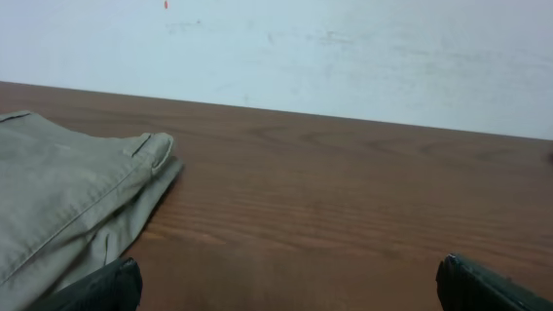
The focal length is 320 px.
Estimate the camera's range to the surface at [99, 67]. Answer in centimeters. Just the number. 58.0
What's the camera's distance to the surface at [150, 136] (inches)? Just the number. 14.4
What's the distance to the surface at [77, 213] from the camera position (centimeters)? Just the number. 25.9
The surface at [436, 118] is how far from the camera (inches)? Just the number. 23.6
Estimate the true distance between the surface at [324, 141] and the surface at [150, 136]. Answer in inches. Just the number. 10.6
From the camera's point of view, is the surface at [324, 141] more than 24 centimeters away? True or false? True
